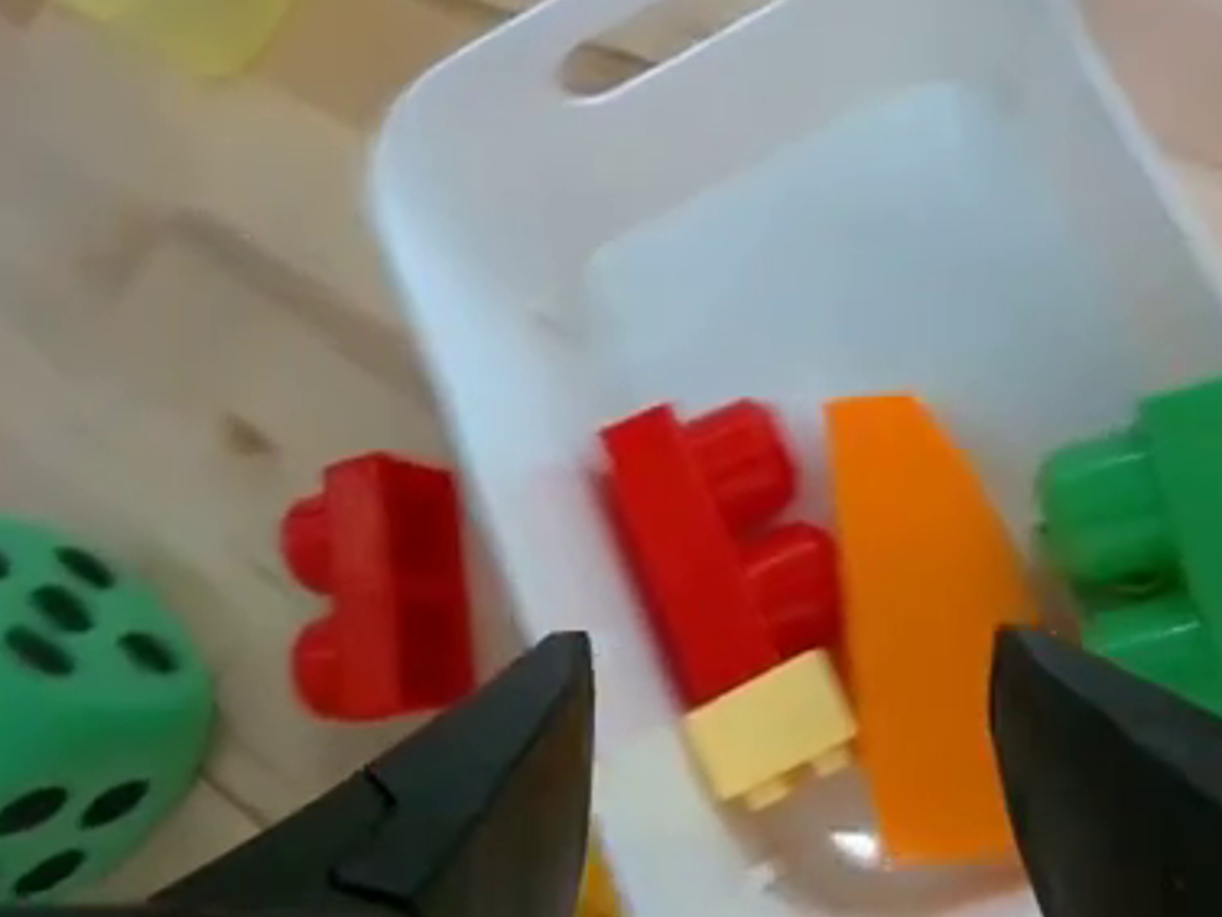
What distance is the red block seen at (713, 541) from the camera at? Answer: 227 millimeters
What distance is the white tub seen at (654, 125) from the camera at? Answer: 246 millimeters
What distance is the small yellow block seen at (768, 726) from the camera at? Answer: 215 millimeters
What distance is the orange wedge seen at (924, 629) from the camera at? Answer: 210 millimeters
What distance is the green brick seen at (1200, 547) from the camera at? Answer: 181 millimeters
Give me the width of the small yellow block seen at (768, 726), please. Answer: 21 millimeters
